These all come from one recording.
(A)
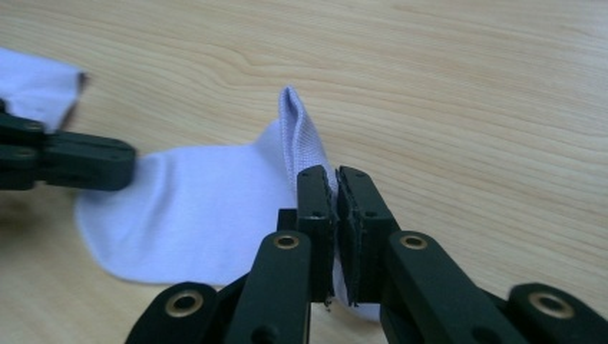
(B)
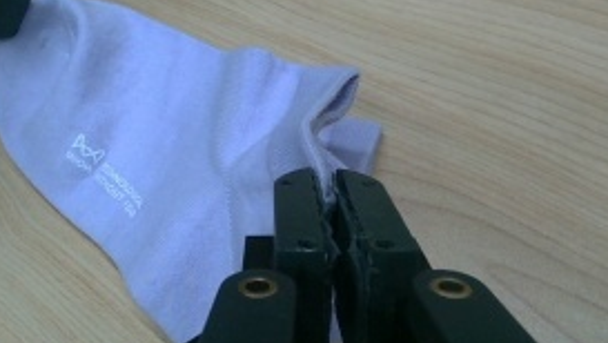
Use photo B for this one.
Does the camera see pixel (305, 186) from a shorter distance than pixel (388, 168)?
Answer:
Yes.
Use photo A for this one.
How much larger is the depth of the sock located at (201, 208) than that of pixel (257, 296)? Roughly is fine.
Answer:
4 inches.
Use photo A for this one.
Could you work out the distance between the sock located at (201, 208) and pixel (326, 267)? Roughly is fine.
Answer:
4 inches.
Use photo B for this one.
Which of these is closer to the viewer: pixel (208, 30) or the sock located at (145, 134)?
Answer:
The sock located at (145, 134).
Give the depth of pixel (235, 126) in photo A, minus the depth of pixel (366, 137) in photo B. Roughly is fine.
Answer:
1 inch.
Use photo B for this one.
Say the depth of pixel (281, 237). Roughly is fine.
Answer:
3 inches.
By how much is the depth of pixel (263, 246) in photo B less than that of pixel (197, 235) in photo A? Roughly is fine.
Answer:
3 inches.
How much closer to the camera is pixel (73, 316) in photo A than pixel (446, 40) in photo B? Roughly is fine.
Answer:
2 inches.
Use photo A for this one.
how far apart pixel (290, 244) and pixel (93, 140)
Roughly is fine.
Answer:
6 inches.
